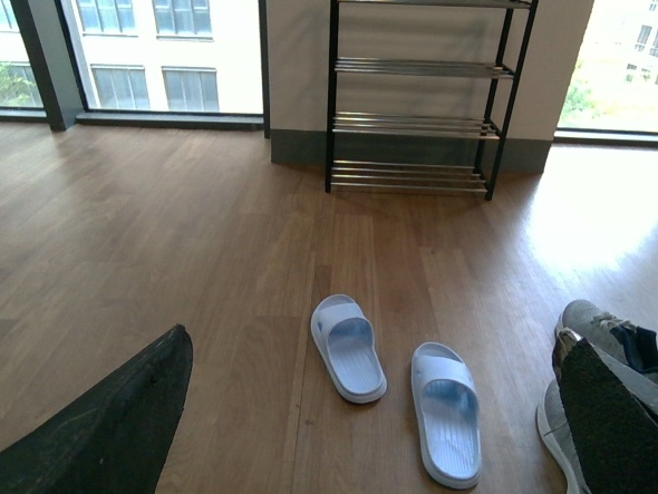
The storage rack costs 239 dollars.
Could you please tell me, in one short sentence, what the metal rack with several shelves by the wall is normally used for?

It is normally used for storing things such as shoes.

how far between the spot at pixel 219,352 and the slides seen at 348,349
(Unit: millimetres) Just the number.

224

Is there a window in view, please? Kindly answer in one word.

Yes

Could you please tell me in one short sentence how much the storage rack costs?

The storage rack costs 239 dollars.

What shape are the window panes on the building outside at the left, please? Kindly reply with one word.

Rectangular

